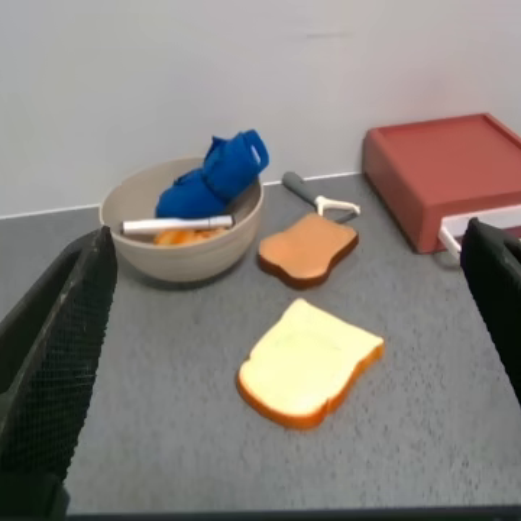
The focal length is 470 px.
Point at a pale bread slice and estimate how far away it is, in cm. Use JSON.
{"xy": [313, 353], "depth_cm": 46.9}
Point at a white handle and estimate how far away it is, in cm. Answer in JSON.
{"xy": [515, 216], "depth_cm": 56.9}
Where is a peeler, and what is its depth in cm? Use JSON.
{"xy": [294, 183], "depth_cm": 72.2}
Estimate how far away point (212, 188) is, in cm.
58.5
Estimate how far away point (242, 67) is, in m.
0.640
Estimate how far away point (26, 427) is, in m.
0.074
